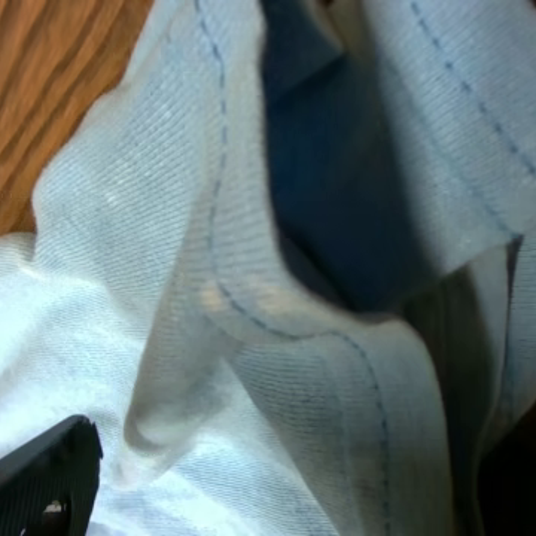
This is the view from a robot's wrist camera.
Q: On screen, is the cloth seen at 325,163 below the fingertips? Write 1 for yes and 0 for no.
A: 0
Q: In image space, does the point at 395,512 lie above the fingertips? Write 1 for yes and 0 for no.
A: 0
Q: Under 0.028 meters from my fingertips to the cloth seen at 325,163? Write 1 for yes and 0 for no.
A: 0
